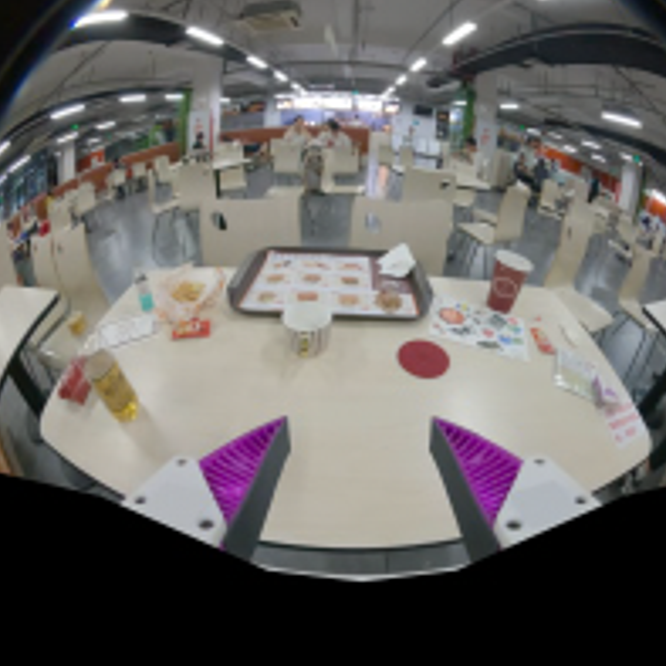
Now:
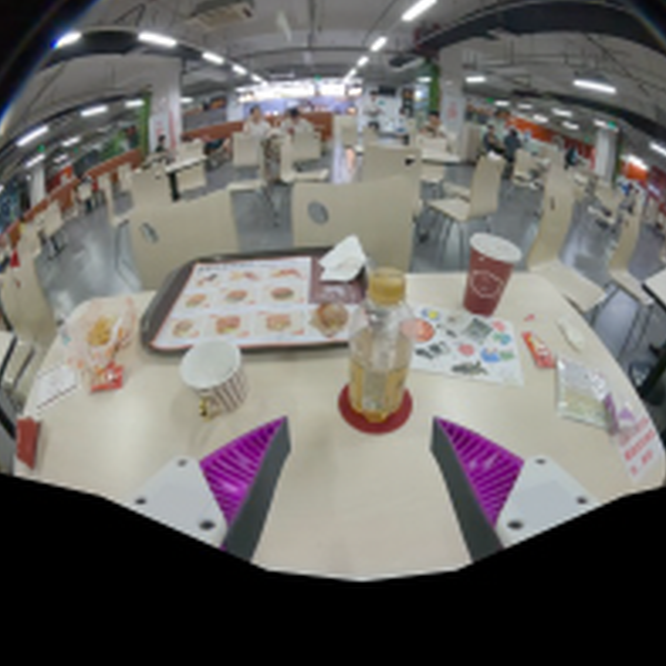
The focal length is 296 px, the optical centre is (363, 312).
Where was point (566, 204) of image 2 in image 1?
[583, 233]
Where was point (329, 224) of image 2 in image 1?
[381, 233]
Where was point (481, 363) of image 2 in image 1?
[498, 342]
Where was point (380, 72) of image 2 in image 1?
[417, 92]
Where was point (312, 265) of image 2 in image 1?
[371, 263]
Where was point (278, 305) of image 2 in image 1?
[348, 288]
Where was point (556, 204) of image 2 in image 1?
[573, 233]
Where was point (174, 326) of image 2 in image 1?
[258, 294]
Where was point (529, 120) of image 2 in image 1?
[559, 149]
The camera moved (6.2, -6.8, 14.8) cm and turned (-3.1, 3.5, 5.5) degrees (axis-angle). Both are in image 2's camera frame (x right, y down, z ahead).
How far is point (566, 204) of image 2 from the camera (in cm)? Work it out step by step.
Match in image 1: (583, 233)
Lens distortion: too large to triangulate
Depth by eye ≈ 119.5 cm
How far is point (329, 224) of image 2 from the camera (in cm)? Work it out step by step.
Match in image 1: (381, 233)
Lens distortion: small
With the camera's turn undone = (381, 233) rotated by (3.1, -3.5, -5.5) degrees = (355, 215)
Disparity in x = 355 - 329 = 26 px
Pixels from centre = 355 - 363 = -8 px
Depth = (focal length × move right - pixels from centre × move ahead) / disparity = (296 × 6.2 - (-8) × 14.8) / 26 = (1835.2 - (-118.4)) / 26 = 1953.6 / 26 = 75.1 cm
